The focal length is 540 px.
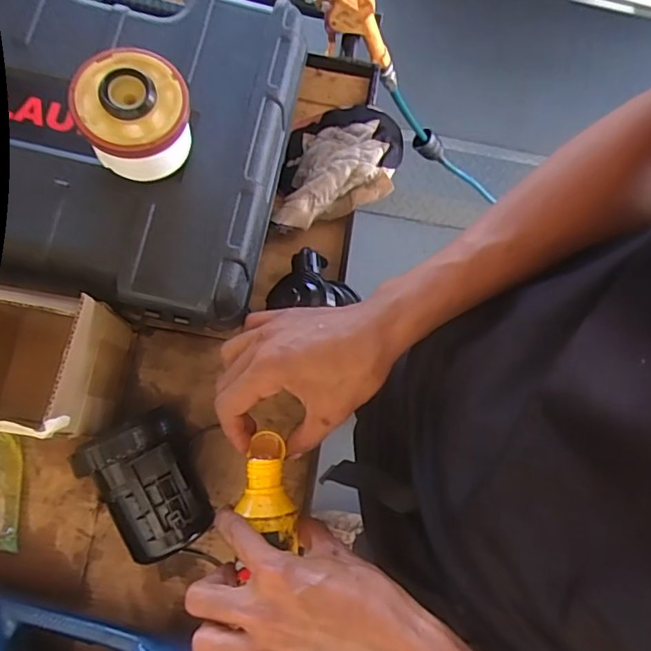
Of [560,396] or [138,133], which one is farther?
[138,133]

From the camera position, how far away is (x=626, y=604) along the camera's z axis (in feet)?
0.781

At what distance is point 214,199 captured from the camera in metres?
0.447

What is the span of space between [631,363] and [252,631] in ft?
0.890

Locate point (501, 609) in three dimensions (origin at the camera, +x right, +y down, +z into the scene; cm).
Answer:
(9.9, 16.0, 30.6)

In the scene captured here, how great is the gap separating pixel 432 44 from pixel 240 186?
1500mm

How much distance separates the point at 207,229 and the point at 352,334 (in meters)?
0.152

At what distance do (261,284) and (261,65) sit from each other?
209 millimetres

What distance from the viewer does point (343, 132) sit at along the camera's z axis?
0.583 meters

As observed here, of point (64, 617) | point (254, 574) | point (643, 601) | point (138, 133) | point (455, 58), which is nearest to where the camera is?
point (643, 601)

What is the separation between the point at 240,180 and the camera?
45.4 centimetres

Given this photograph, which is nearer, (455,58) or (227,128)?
(227,128)

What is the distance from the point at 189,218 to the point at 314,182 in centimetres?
15.0

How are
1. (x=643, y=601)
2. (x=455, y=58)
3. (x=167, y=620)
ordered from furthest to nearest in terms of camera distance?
(x=455, y=58) > (x=167, y=620) > (x=643, y=601)

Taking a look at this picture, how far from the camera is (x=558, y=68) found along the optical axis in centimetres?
166.5

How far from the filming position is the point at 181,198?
44.5 centimetres

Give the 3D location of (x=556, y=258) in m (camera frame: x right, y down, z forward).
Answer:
(0.162, -0.047, 0.381)

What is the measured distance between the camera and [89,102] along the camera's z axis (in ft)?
1.278

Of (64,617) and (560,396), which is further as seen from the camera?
(64,617)

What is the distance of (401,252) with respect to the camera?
1.426m

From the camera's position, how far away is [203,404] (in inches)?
21.75

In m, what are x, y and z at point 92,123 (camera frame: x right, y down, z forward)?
(-0.165, -0.143, 0.384)

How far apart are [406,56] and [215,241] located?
153.0 centimetres
